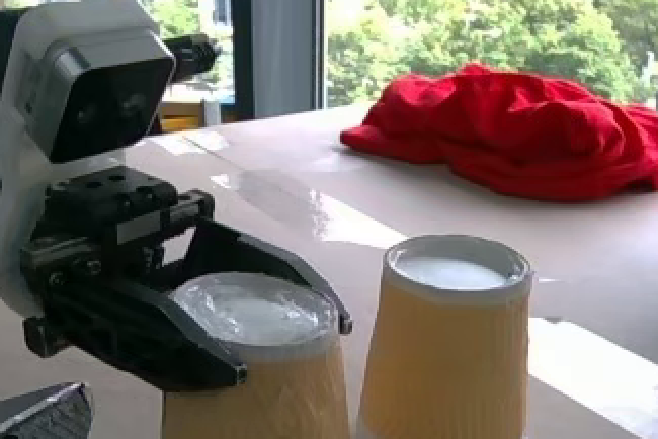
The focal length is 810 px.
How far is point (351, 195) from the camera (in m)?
0.606
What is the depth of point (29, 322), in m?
0.253
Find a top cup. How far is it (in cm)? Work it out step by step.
Location: (444, 397)
Edge pixels: (367, 367), (527, 370)
Size in pixels = √((527 - 367)² + (370 - 367)²) = 160 px
Actual size ≈ 5.9 cm
Depth = focal length · actual size / size in pixels = 810 · 5.9 / 160 = 29.9 cm
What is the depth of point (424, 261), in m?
0.300
